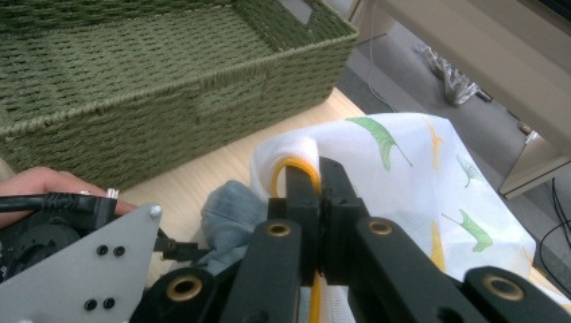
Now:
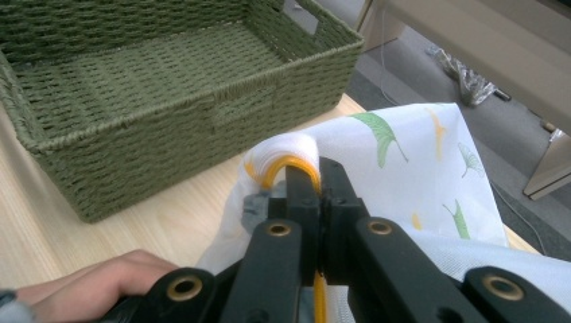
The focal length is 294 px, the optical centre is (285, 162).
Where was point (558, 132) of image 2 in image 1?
[533, 134]
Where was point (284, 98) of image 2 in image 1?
[274, 90]
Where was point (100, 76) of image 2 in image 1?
[74, 55]
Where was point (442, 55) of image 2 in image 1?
[429, 53]
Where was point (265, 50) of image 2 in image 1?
[255, 37]
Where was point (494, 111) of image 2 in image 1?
[476, 111]
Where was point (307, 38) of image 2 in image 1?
[299, 27]
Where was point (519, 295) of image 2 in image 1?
on the gripper
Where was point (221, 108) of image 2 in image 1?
[207, 97]
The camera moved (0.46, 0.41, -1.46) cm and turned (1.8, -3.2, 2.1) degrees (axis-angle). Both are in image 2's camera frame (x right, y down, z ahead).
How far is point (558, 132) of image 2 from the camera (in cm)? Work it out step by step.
In image 1: (533, 134)
Lens distortion: small
With the camera's turn undone = (533, 134) rotated by (-1.8, 3.2, -2.1) degrees = (561, 132)
Parallax in x = 561 - 558 = 3 px, too small to triangulate
Depth ≈ 169.4 cm
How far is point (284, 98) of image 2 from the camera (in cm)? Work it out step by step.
In image 1: (274, 90)
Lens distortion: small
With the camera's turn undone = (274, 90) rotated by (-1.8, 3.2, -2.1) degrees = (288, 100)
Parallax in x = 288 - 284 = 4 px, too small to triangulate
Depth ≈ 35.7 cm
